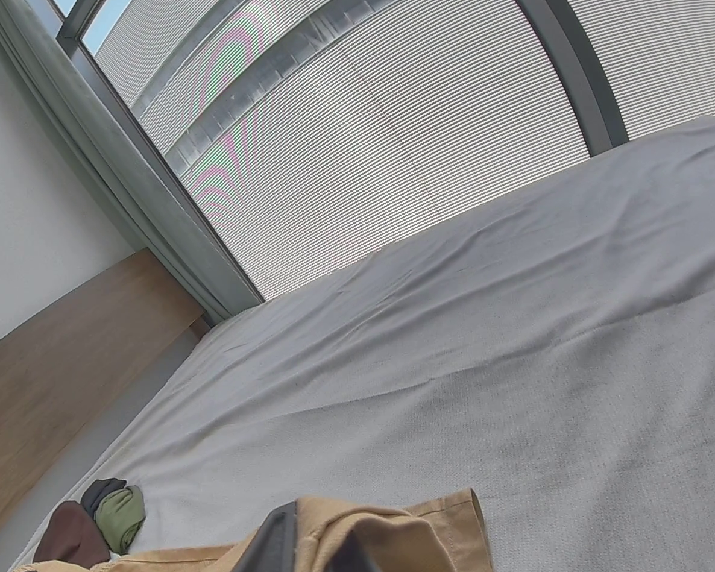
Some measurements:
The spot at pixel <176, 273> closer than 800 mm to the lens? no
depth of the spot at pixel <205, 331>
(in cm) roughly 126.6 cm
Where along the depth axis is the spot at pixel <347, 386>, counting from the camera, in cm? roughly 41.4 cm
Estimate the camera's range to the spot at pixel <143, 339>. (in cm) roughly 98.2 cm
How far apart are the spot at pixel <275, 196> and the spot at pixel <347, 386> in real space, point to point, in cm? roughly 90.2 cm
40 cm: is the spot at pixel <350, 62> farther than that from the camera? yes
